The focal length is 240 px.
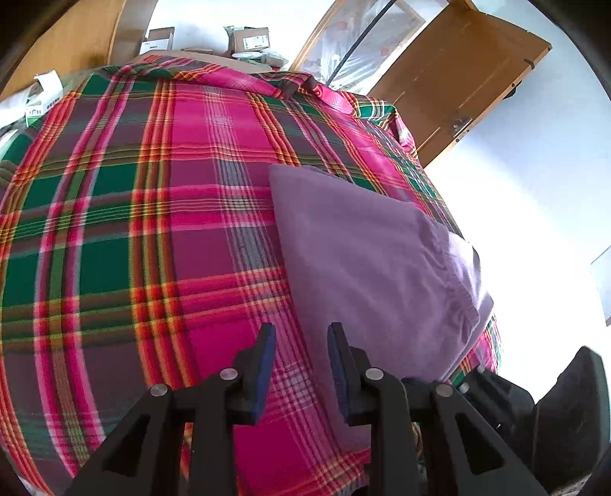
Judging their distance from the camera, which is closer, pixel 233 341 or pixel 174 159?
pixel 233 341

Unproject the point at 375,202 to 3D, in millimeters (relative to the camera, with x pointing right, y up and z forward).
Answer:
(72, 64, 214)

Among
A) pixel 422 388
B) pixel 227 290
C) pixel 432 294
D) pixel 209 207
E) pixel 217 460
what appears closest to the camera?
pixel 217 460

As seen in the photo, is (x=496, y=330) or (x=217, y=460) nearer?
(x=217, y=460)

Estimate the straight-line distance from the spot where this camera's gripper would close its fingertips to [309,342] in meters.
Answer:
0.02

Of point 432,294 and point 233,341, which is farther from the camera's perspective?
point 432,294

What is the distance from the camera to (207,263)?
0.474 feet

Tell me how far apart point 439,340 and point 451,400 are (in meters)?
0.15

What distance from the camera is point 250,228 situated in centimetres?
17.4

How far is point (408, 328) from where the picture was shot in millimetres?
175

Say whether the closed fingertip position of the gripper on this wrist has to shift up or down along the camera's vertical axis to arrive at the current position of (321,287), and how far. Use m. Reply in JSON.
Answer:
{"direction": "up", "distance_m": 0.022}

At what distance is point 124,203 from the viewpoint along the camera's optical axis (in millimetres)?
130

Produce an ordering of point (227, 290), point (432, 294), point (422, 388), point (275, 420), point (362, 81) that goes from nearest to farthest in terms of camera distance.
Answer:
1. point (422, 388)
2. point (275, 420)
3. point (227, 290)
4. point (432, 294)
5. point (362, 81)

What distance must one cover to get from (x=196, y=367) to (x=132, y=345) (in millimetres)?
39

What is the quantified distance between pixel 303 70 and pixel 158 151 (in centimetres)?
183.8

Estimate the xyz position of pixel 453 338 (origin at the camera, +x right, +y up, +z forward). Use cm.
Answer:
(15.2, -7.1, 19.2)

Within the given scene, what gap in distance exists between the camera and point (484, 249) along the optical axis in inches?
45.33

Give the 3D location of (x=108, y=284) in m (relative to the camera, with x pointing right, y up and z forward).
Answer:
(-0.115, -0.010, 0.105)

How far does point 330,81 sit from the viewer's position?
148.4 cm

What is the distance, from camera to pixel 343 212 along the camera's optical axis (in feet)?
0.64

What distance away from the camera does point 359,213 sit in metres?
0.20

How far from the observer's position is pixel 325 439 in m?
0.12

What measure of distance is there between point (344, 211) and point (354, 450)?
0.621 feet

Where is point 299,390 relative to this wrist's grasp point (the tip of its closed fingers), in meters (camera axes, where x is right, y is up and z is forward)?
(-0.001, -0.042, 0.002)

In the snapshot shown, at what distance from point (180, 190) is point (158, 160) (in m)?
0.04

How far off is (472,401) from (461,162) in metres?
1.66

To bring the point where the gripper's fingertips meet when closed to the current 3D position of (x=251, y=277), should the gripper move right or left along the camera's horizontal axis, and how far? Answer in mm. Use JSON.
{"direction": "left", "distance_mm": 33}
